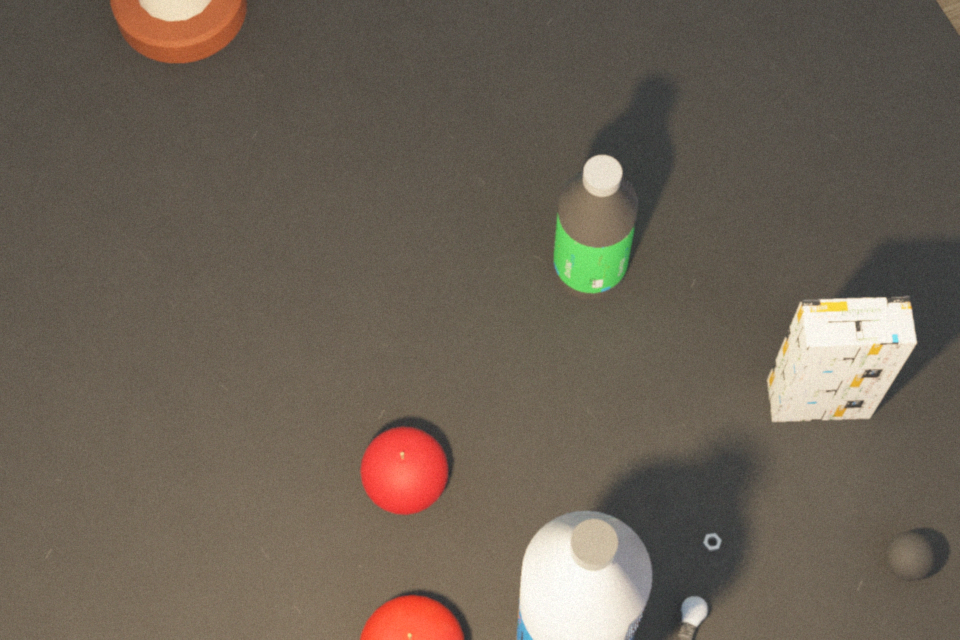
The distance between the lens and the bulb at 692,616 is 1.3 meters.
The real-world distance between the box at 840,358 and the bottle at 594,230 is approximately 0.2 meters.
Measured from the camera, the box at 840,358 is 1.3 meters away.
The bottle at 594,230 sits 1.4 meters from the camera.
Pixel 884,346 lies at a distance from the bulb at 692,616 of about 0.3 meters.
The Euclidean distance from pixel 846,240 to pixel 517,596 measures 0.4 meters.
Pixel 385,463 has a depth from the camera of 1.3 meters.
